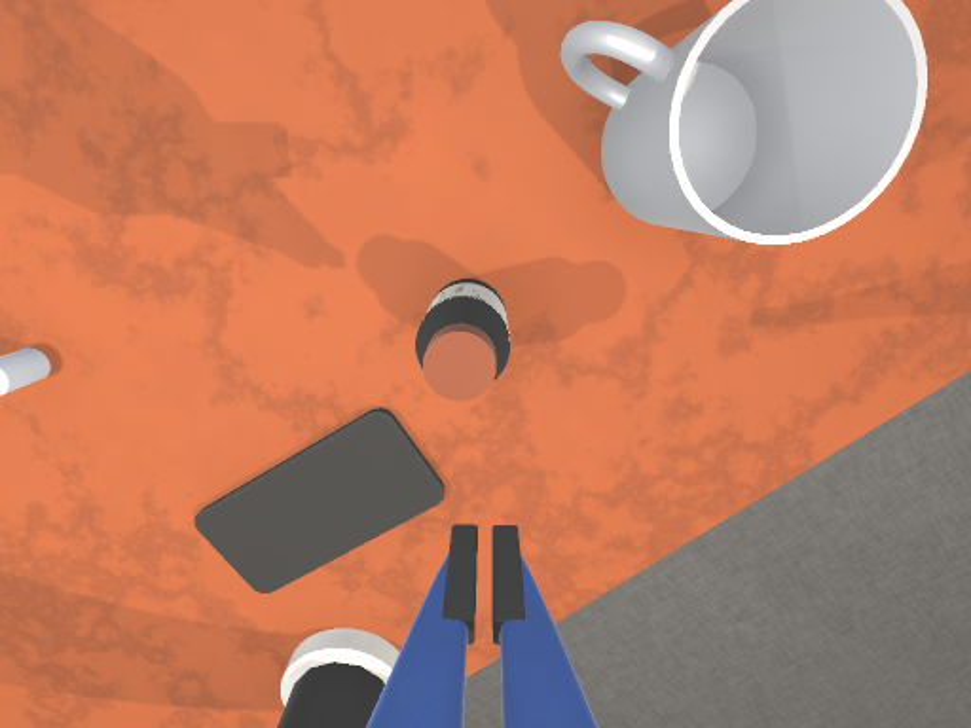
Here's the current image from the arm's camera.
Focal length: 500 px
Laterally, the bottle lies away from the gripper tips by 0.9 centimeters to the left.
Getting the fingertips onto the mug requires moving 13.4 centimeters to the right, 12.7 centimeters up and 15.8 centimeters forward.
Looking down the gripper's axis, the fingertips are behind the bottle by 7.7 centimeters.
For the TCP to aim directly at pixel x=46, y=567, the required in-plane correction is 30.5 centimeters to the left and 15.5 centimeters down.
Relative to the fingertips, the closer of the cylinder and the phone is the phone.
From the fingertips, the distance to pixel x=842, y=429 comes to 28.0 centimeters.
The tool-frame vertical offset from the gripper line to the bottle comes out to 3.4 centimeters up.
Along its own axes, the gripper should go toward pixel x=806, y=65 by 12.8 centimeters to the right and 13.8 centimeters up.
